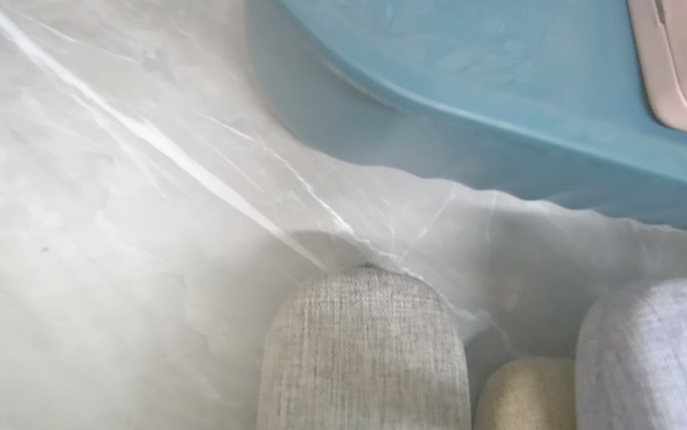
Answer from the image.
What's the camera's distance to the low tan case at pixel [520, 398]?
0.115 m
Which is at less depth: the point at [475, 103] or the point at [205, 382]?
the point at [475, 103]
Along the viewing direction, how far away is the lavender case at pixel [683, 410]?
0.080 m
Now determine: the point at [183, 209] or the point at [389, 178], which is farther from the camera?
the point at [389, 178]
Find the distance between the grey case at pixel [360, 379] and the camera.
0.092 m
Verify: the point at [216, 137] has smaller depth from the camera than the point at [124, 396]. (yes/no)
no
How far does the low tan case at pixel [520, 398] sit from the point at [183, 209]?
0.121 m
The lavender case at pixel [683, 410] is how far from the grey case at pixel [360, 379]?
0.074 m
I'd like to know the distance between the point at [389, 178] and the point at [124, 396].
0.109 m
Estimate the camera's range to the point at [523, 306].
0.151 m
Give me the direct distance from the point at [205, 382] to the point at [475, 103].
0.103 m
